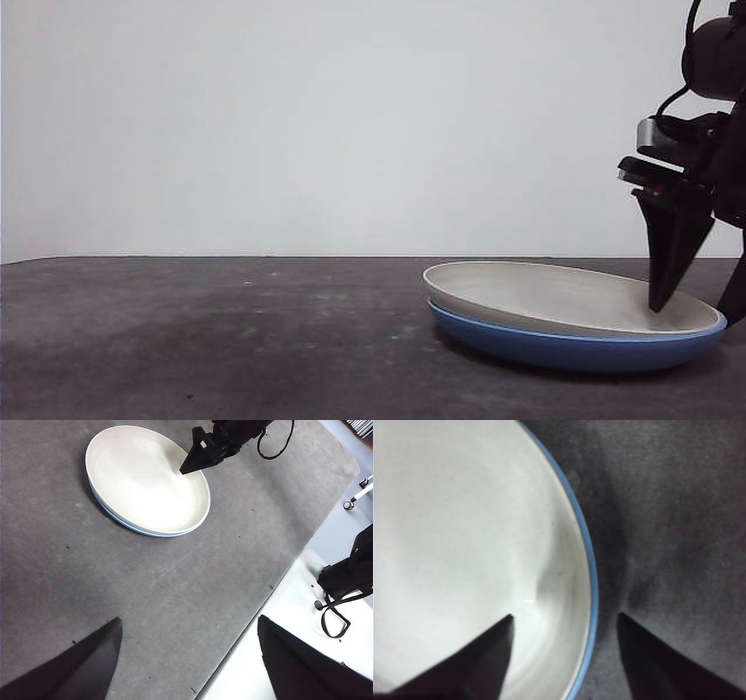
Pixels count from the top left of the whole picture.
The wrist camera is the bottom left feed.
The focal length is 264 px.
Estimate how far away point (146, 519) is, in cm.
41.1
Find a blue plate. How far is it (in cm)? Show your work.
Pixel: (125, 524)
Edge pixels: (98, 433), (194, 529)
Apparent size = √((194 - 98)² + (529 - 433)²) = 136 px
Physical size ≈ 21.2 cm
Distance = focal length · physical size / apparent size = 264 · 21.2 / 136 = 41.2 cm
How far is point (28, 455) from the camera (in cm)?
38.1
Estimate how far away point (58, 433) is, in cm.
41.8
